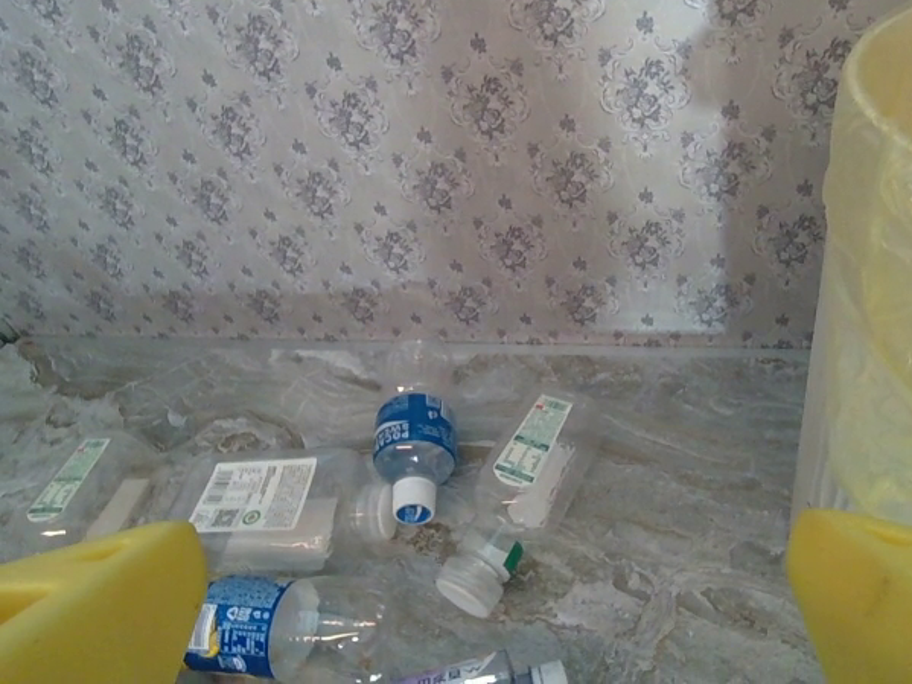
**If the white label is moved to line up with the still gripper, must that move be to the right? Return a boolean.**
True

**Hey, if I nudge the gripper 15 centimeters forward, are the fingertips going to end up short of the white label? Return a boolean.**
True

